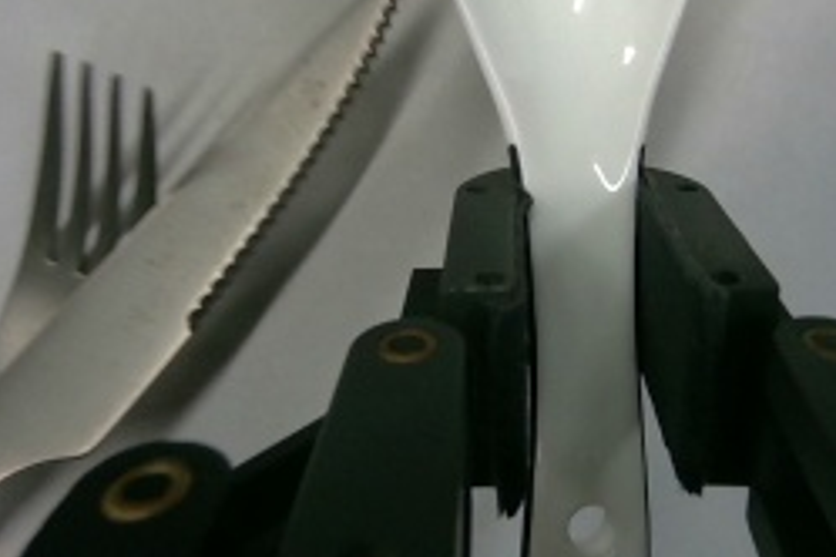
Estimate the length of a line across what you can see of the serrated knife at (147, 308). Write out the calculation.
Real span ≈ 1.9 cm
Edge pixels: (103, 266), (183, 342)
Span in pixels = sqrt((183 - 103)^2 + (342 - 266)^2) = 110 px
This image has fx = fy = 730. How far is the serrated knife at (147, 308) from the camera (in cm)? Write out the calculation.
Depth = focal length * real span / span in pixels = 730 * 1.9 / 110 = 12.6 cm
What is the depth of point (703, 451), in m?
0.075
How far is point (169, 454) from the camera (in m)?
0.060
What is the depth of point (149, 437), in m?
0.128
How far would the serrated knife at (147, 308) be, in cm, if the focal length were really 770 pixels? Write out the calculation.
Depth = focal length * real span / span in pixels = 770 * 1.9 / 110 = 13.3 cm
